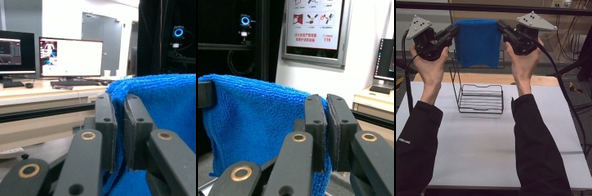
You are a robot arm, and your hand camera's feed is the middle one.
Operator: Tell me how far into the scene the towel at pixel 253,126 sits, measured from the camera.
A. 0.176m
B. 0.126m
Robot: A
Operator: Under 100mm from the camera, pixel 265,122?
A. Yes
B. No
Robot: B
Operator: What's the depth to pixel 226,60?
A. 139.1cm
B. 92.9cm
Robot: A
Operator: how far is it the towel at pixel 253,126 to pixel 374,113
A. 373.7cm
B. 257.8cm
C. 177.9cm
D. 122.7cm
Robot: D
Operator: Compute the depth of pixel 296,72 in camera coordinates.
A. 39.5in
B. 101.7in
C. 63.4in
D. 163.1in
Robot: C
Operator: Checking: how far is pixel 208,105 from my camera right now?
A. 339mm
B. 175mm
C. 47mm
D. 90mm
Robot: B
